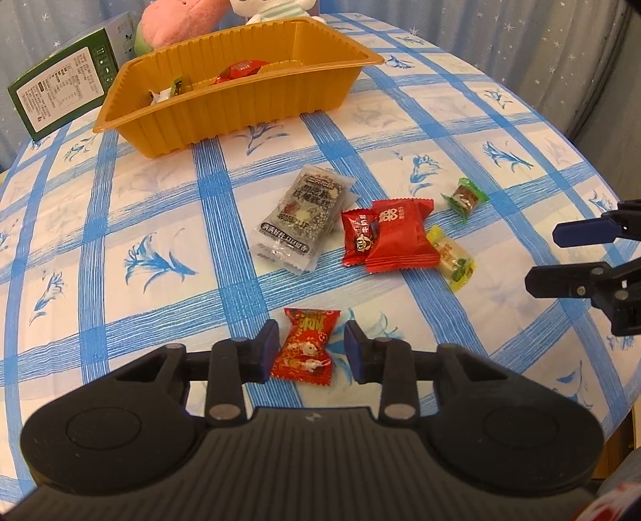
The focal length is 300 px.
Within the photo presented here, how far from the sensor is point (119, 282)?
0.192m

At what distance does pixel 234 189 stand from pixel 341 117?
14.1 centimetres

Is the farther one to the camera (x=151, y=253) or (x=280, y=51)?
(x=280, y=51)

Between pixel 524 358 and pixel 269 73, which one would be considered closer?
pixel 524 358

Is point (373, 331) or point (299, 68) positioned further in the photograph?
point (299, 68)

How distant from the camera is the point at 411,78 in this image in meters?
0.346

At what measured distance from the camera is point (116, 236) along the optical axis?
0.701 feet

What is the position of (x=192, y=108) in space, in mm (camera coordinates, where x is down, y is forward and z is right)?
(-124, 220, -103)

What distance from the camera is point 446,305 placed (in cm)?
18.1

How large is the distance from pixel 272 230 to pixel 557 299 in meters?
0.227

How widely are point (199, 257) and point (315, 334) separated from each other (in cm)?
10.3

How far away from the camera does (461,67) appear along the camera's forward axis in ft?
1.257

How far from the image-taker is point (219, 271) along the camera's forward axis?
0.197 metres

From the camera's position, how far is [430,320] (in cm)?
17.6

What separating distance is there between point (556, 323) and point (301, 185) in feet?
0.729

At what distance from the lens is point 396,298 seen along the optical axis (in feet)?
0.608

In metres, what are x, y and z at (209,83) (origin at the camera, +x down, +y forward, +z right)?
(-0.231, 0.341, -0.140)

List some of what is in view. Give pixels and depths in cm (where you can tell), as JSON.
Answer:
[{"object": "green-wrapped candy", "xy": [464, 198], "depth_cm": 21.2}, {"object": "yellow candy", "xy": [452, 256], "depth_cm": 18.7}, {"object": "grey clear packet", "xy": [304, 218]}, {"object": "green box", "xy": [60, 95]}, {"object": "orange tray", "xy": [240, 100], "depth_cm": 23.5}, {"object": "small red candy", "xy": [308, 344], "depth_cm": 15.3}]
